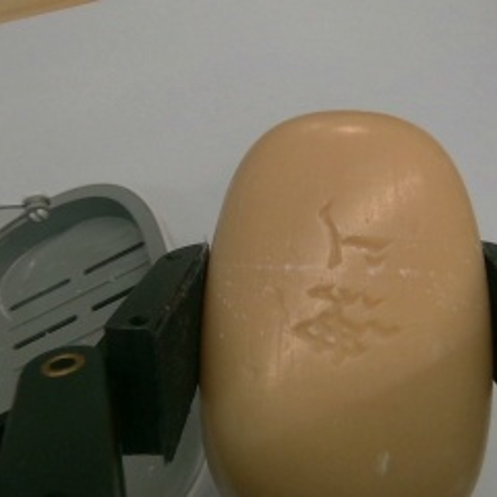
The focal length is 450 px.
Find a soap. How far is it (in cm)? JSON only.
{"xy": [344, 340], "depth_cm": 7.5}
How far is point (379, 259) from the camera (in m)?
0.079
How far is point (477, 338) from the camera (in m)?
0.080
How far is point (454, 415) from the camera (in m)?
0.075
